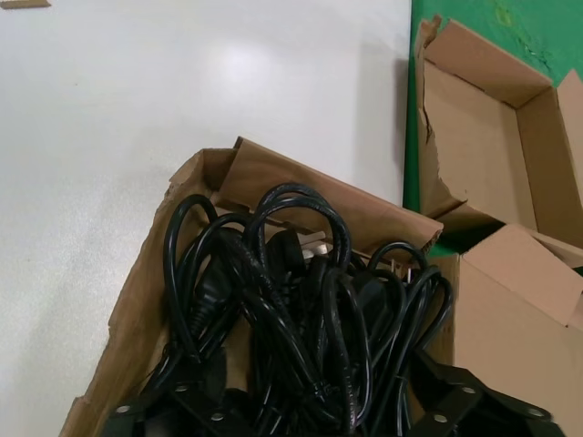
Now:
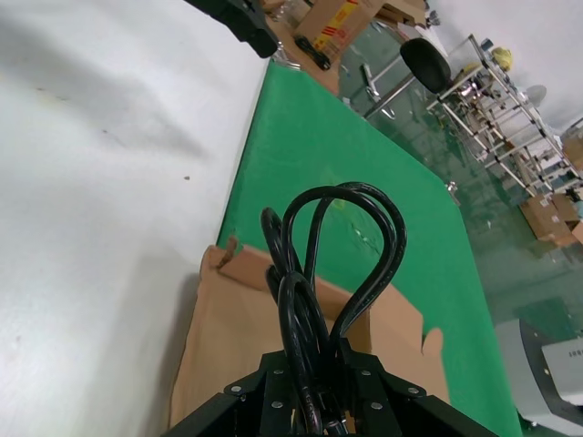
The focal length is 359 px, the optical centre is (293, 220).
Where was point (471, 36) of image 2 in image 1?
out of view
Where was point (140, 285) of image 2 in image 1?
[367, 62]
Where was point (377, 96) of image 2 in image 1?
out of view
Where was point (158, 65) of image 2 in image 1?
out of view
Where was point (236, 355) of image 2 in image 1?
[445, 116]
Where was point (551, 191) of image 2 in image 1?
out of view
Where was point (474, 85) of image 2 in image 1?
out of view
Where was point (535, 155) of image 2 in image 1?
out of view
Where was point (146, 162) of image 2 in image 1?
out of view
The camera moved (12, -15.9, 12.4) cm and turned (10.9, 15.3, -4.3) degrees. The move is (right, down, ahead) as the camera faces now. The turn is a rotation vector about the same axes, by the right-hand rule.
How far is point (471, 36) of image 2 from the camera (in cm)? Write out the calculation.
Same point in image 1: out of view, so can't triangulate
Estimated depth ≈ 389.7 cm
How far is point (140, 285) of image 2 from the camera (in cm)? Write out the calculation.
Same point in image 1: (367, 62)
Lens distortion: small
Corrected for the turn = (367, 62) rotated by (-10.9, -15.3, 4.3) degrees = (277, 143)
Parallax in y = 143 - 285 = -142 px
Pixels from centre = 143 - 220 = -77 px
Depth = (focal length * move down - pixels from centre * move ahead) / parallax = (359 * (-15.9) - (-77) * 12.4) / (-142) = (-5708.1 - (-954.8)) / (-142) = -4753.3 / (-142) = 33.5 cm
